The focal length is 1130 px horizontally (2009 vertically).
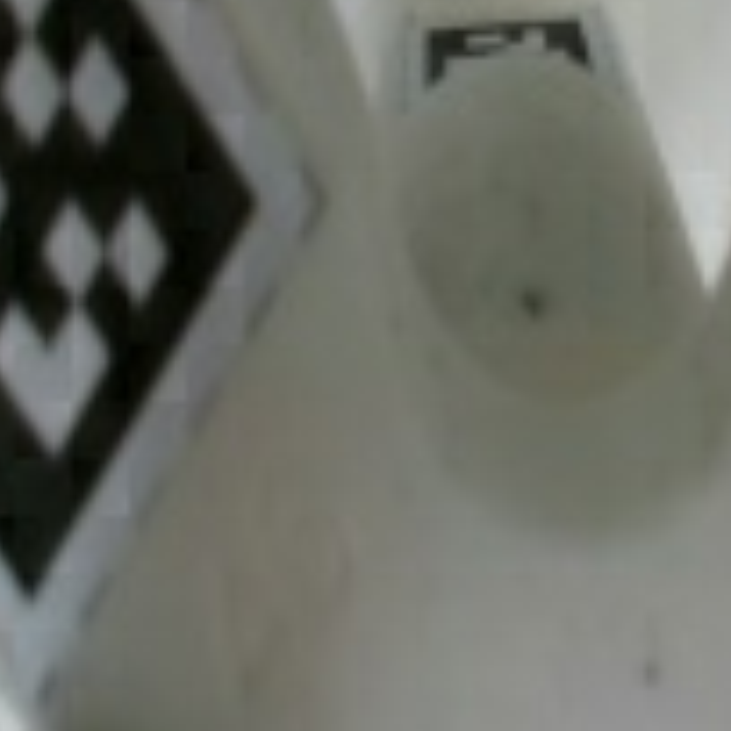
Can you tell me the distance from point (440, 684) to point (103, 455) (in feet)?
0.071

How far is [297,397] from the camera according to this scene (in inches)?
2.66

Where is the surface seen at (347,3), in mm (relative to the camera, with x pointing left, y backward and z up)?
(3, -179, 32)

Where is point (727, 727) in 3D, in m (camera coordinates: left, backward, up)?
(-0.023, -0.070, -0.013)

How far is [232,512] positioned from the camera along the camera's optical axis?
0.229ft

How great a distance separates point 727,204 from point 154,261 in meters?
0.139

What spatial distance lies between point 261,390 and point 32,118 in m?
0.015

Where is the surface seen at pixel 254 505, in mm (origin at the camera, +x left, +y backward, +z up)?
(7, -70, -5)

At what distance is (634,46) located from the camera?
178mm

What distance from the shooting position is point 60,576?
0.071 m

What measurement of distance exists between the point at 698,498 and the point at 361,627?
2.1cm

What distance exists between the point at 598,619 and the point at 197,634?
25mm

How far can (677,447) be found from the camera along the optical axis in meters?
0.068

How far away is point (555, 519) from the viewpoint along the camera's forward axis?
0.226 ft

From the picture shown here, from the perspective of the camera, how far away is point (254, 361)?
6.7cm

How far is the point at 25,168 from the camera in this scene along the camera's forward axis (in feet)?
0.212

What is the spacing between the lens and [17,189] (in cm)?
6.5
